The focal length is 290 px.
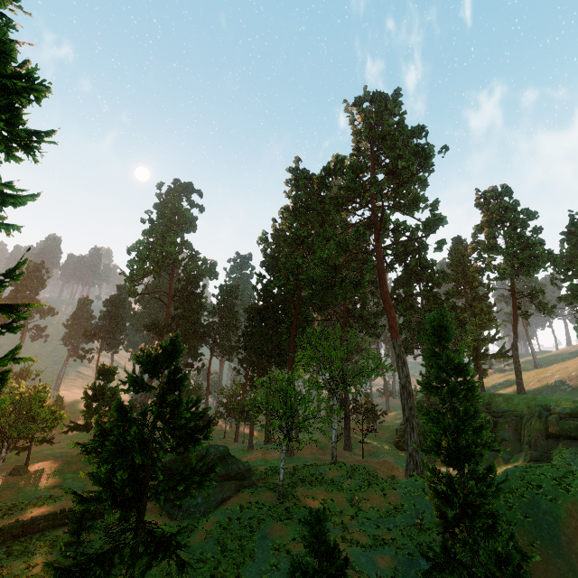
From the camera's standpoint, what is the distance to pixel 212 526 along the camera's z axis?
69.5 ft

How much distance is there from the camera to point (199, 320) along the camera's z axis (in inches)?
2269

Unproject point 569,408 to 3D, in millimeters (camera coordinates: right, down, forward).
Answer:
(27078, 11555, 27906)

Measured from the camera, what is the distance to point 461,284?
5572 centimetres

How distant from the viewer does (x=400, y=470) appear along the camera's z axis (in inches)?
1309

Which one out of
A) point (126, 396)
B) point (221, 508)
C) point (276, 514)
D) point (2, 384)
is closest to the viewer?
point (2, 384)

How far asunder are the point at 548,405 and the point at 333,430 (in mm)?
23328

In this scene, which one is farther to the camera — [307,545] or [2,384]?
[307,545]

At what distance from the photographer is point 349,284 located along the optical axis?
3478 cm

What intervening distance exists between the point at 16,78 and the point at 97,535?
28.7 metres

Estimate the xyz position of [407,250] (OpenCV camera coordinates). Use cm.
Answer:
(1718, -555, 4181)

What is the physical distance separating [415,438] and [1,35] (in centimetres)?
3565

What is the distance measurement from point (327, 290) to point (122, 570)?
3102 centimetres

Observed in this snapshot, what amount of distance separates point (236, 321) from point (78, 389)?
51.3 metres

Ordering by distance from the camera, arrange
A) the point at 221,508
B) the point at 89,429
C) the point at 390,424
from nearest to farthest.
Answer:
1. the point at 221,508
2. the point at 89,429
3. the point at 390,424

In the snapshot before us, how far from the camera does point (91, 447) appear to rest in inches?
573

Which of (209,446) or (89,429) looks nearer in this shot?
(209,446)

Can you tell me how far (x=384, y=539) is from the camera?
20594 mm

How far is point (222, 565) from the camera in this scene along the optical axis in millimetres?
17703

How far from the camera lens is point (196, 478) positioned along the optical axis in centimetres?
1540

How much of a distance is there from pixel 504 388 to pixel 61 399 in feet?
277

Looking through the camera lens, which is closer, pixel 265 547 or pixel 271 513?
pixel 265 547

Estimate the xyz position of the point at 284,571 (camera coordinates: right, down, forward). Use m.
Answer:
(-0.29, 16.33, 16.72)
